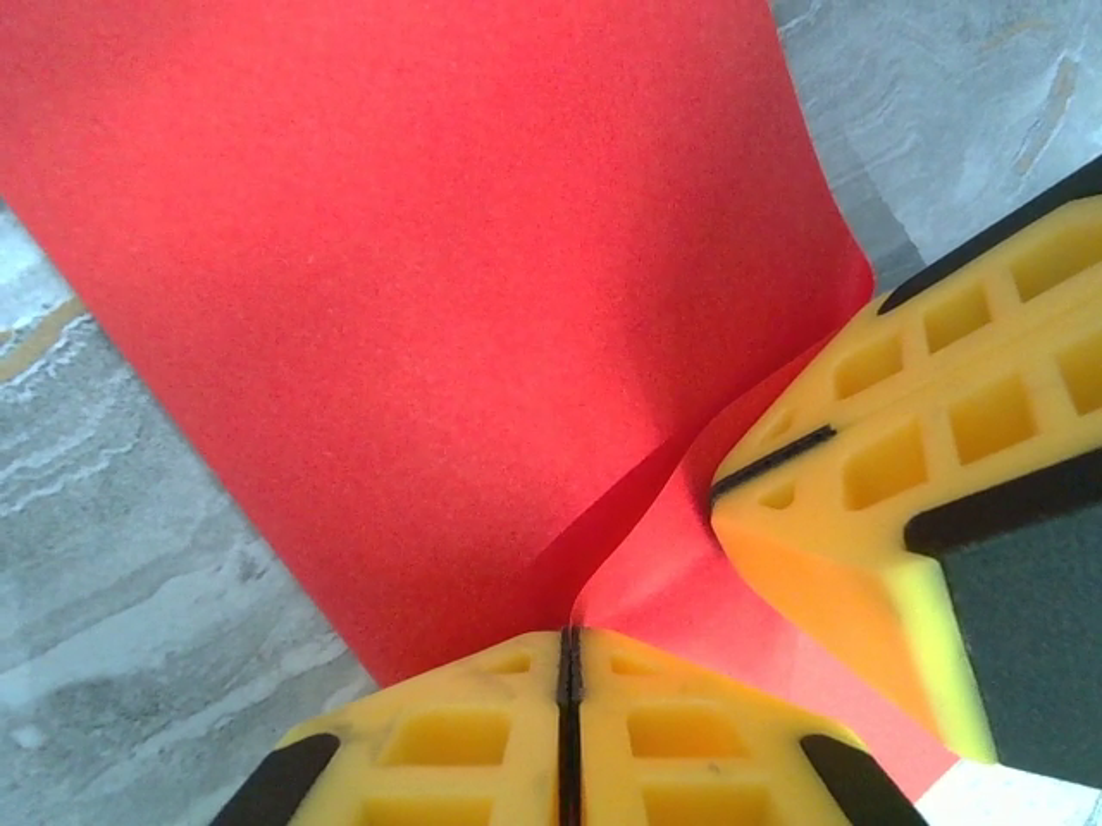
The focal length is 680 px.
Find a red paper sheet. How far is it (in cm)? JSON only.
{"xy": [441, 265], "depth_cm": 8.3}
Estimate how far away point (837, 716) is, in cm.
11.8
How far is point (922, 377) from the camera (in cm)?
7.9
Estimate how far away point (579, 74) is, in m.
0.087
